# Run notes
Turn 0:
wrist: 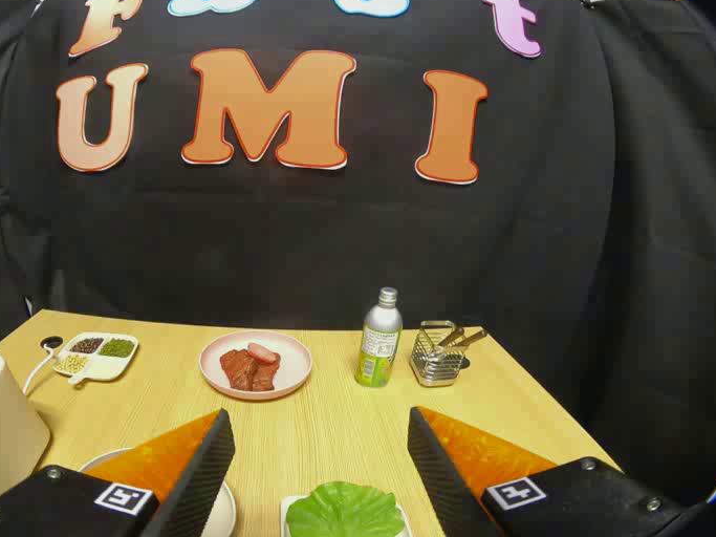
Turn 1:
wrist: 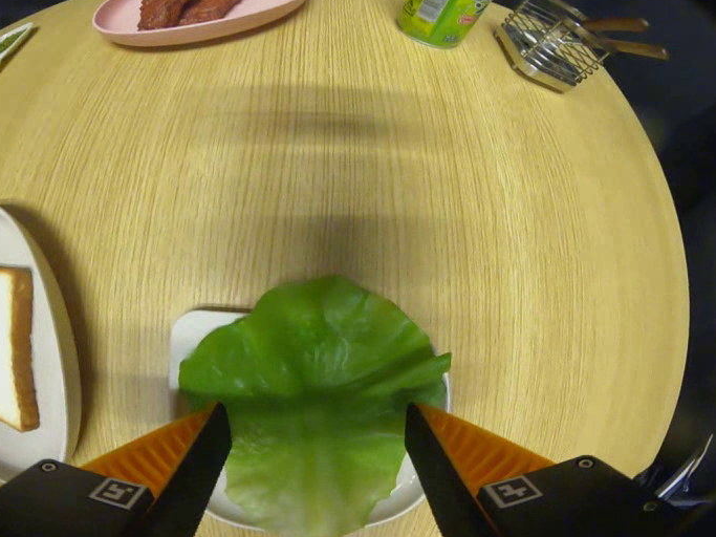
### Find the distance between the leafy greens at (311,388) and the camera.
Roughly 0.146 meters

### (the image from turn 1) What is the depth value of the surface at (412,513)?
Roughly 0.151 meters

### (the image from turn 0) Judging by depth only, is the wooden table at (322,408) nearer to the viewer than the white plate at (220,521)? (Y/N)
N

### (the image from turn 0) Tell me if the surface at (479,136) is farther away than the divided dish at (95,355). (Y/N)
Y

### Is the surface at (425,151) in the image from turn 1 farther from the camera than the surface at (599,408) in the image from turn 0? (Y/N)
N

